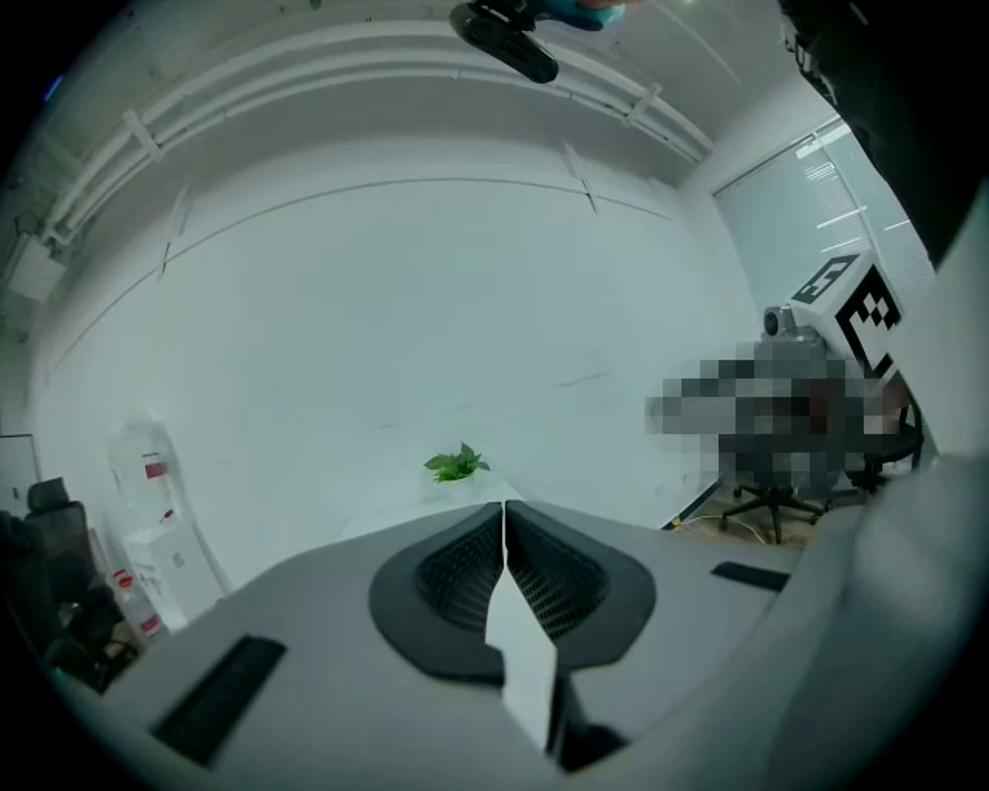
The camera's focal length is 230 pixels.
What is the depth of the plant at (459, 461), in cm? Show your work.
True size ~ 16.5 cm
Edges: (434, 470), (480, 455)
Apparent size = sqrt((480 - 434)**2 + (470 - 455)**2) = 48 px
Distance from the camera = focal length * true size / apparent size = 230 * 16.5 / 48 = 79.1 cm
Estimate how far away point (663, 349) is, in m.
1.17
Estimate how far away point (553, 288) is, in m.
0.99
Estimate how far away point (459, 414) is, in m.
0.85
